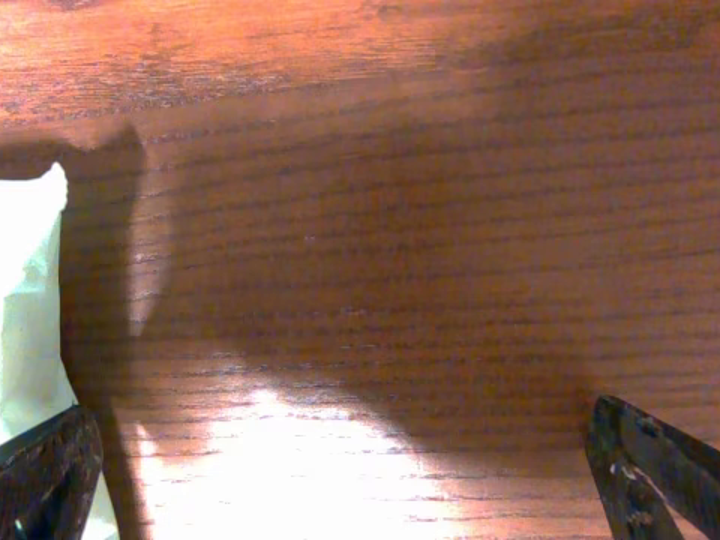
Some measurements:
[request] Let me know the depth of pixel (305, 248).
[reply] 9.9 cm
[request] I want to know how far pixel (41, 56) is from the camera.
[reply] 9.7 cm
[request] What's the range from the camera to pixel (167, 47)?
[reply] 9.5 cm
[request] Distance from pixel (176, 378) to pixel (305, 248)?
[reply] 4.1 cm
